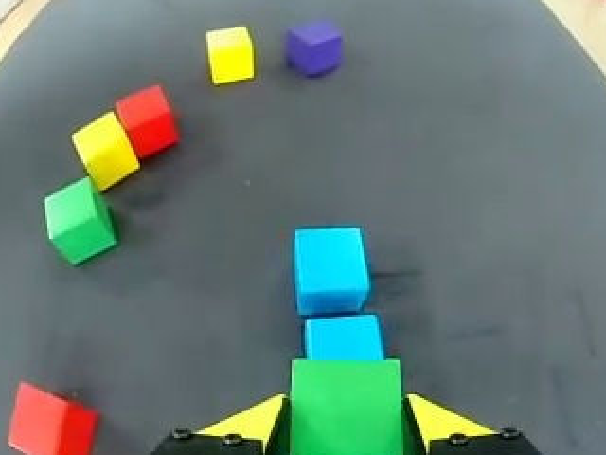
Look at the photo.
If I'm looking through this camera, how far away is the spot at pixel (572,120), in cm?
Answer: 27.6cm.
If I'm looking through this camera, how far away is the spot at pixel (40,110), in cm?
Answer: 27.5cm.
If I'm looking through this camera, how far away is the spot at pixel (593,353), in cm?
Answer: 17.1cm.
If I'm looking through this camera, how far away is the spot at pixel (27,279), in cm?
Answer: 19.6cm.
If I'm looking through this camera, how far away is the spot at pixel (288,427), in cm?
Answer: 9.2cm.
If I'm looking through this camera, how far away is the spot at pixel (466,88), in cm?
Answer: 28.6cm.
